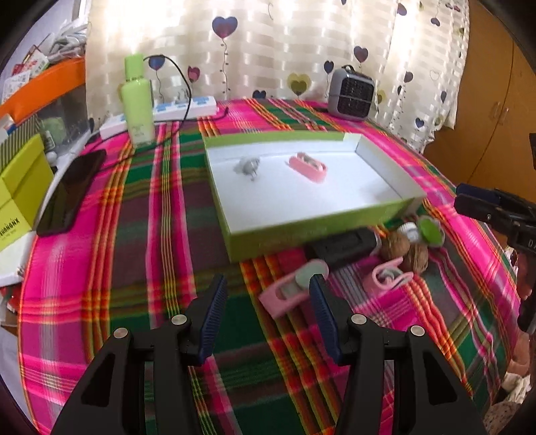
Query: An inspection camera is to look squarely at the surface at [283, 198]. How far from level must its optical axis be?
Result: 90 deg
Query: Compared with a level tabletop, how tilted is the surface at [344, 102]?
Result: 85 deg
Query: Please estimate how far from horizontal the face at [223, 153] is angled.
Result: 86 deg
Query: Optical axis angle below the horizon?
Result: 46 deg
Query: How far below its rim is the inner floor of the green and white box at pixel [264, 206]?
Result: 3.4 centimeters
